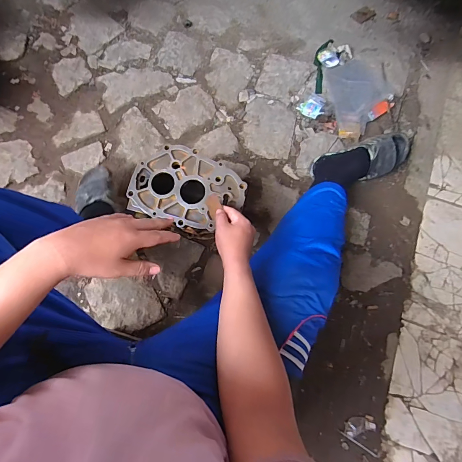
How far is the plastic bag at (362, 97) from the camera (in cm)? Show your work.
Opposite edges: (346, 61), (364, 133)
Actual size ≈ 25.9 cm
Size in pixels = √((364 − 346)² + (133 − 61)²) = 74 px
Focal length ≈ 330 px
Depth = focal length × actual size ÷ size in pixels = 330 × 25.9 ÷ 74 = 115.5 cm
